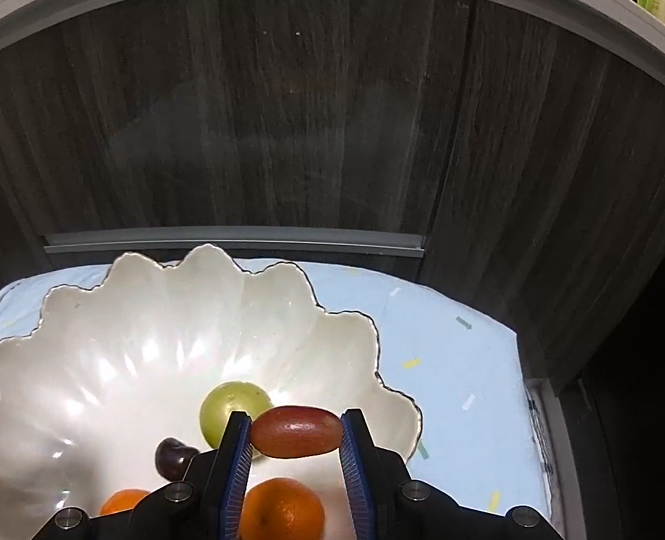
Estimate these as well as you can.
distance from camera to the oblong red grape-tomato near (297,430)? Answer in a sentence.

It's about 10.6 centimeters away.

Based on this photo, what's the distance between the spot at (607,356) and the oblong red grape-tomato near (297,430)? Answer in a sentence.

It comes to 68.7 centimeters.

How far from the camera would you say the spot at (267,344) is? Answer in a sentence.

I'd estimate 24.8 centimeters.

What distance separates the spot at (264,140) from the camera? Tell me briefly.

Maybe 39.4 centimeters.

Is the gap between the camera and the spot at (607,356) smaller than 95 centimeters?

yep

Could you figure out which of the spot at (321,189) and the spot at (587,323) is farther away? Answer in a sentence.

That would be the spot at (587,323).

